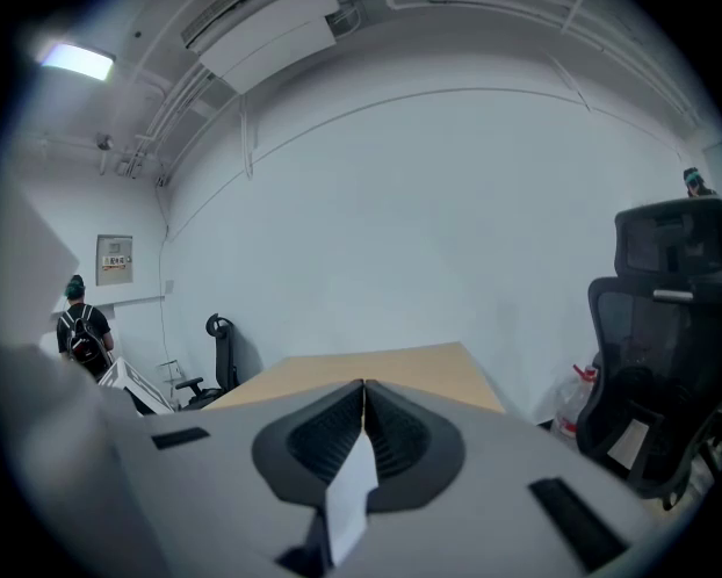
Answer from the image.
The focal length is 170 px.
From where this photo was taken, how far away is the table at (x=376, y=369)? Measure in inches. 26.5
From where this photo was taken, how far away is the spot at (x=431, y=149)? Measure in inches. 28.4
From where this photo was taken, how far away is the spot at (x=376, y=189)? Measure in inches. 32.0
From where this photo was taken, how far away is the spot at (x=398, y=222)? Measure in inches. 31.2
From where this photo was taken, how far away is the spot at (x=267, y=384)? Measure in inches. 26.4
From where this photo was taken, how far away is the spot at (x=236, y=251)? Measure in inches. 43.4
